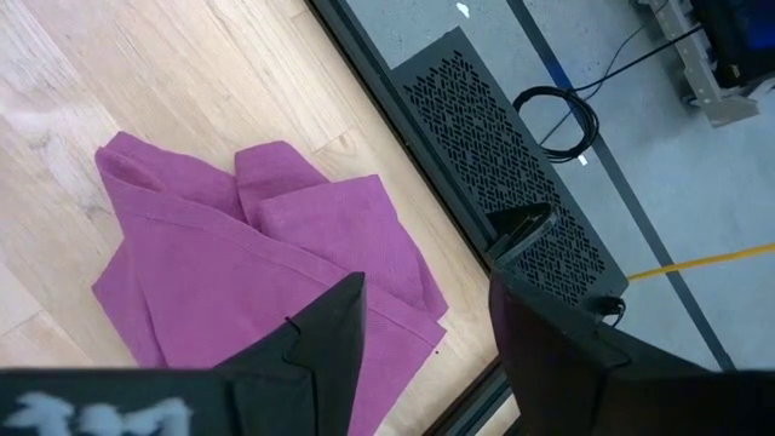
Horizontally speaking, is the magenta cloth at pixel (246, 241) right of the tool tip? no
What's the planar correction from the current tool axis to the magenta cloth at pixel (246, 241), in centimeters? 9.6 centimeters to the left; 3.8 centimeters down
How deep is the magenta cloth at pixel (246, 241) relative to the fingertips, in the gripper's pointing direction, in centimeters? about 11.9 centimeters
